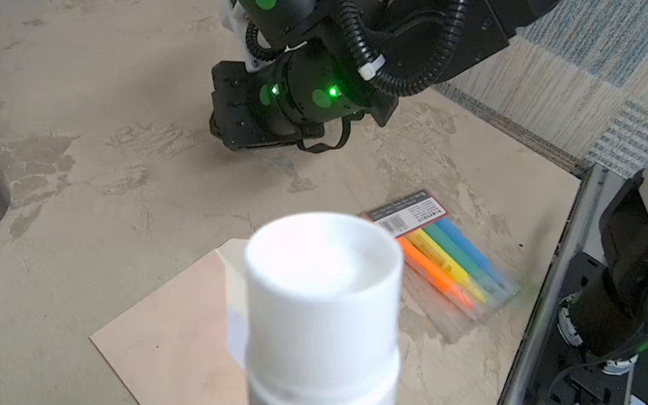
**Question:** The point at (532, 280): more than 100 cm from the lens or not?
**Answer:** no

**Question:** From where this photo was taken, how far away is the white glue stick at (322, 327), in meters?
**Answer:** Estimated at 0.058 m.

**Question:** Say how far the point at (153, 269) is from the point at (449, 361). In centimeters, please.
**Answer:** They're about 25.3 cm apart.

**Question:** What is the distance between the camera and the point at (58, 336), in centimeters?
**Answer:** Around 30.6 cm.

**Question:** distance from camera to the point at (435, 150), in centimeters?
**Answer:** I'd estimate 56.4 cm.

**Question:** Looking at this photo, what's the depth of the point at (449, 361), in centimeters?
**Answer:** 37.0 cm from the camera.

